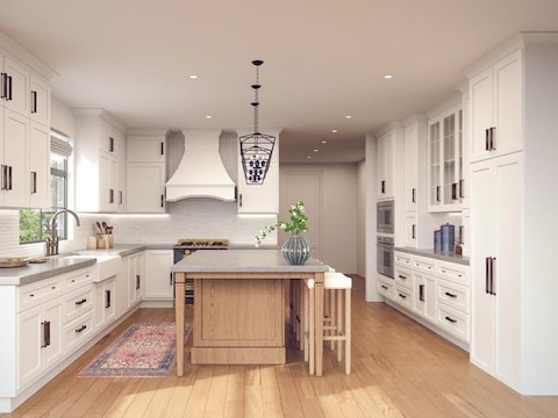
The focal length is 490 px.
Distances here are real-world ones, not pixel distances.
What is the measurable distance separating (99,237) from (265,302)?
3.01 meters

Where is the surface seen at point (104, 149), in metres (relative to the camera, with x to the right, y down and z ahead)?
(-2.21, -0.76, 6.11)

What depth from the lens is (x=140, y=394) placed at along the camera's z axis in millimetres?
3561

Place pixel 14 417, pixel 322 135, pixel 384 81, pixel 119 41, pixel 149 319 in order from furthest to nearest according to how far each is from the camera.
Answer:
pixel 322 135, pixel 149 319, pixel 384 81, pixel 119 41, pixel 14 417

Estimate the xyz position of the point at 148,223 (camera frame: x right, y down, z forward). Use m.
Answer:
(-1.99, 0.22, 7.40)

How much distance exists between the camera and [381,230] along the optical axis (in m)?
7.70

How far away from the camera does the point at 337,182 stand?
1151cm

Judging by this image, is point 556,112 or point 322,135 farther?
point 322,135

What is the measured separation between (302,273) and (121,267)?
8.78 feet

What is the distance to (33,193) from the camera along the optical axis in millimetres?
3964

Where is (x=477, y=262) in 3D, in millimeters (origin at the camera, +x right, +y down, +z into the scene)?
(1702, 466, 4368)

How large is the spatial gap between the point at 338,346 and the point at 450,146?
274cm

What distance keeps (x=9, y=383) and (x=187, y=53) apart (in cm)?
274

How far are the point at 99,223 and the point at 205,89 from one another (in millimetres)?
2754

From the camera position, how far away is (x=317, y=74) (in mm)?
4583

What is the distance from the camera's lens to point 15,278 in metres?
3.10

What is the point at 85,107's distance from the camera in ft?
19.0

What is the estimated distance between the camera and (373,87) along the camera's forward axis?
5.11m

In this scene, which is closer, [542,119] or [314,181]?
[542,119]

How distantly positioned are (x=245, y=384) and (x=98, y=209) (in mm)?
3220

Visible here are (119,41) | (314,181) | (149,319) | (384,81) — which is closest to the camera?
(119,41)

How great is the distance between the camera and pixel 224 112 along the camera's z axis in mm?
6087

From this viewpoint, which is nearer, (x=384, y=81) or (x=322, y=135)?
(x=384, y=81)
